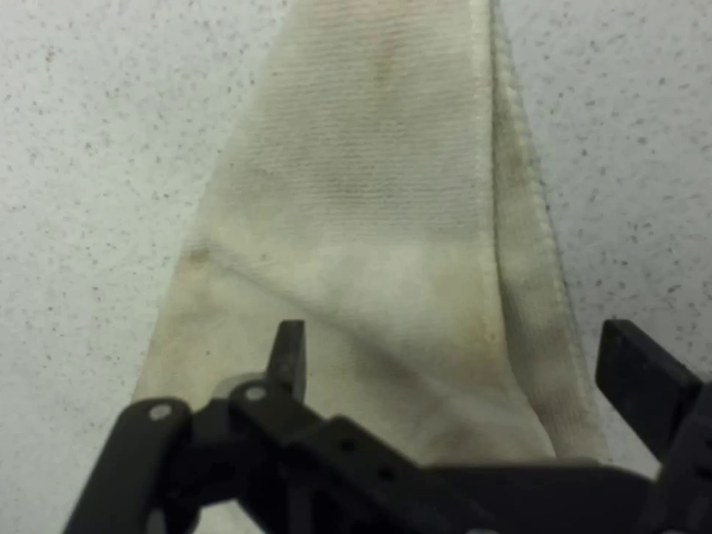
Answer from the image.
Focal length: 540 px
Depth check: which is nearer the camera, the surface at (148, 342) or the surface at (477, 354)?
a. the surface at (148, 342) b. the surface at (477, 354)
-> b
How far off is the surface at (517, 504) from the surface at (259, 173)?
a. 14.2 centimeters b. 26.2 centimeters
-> a
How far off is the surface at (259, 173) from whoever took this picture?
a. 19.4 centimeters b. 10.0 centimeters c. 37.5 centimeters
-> a
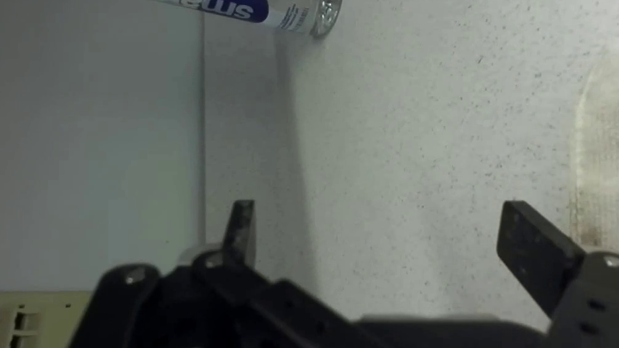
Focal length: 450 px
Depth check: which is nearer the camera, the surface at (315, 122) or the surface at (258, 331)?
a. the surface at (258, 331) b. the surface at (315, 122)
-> a
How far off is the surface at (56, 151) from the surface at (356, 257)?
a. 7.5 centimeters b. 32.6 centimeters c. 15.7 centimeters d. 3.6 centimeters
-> b
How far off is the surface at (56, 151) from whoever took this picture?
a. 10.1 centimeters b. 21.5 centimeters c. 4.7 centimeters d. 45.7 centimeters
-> d
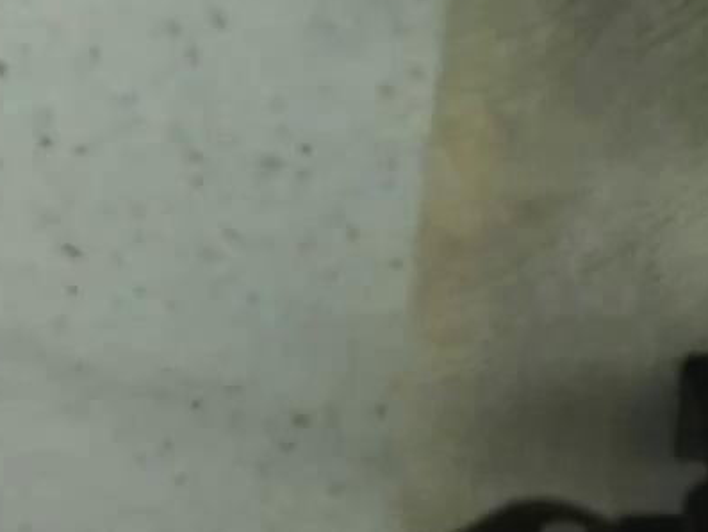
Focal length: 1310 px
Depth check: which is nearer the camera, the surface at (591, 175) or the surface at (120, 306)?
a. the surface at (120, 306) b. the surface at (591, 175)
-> b
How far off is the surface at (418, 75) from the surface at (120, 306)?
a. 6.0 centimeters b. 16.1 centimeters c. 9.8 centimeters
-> a
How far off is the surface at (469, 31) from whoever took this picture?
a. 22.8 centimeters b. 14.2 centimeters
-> b
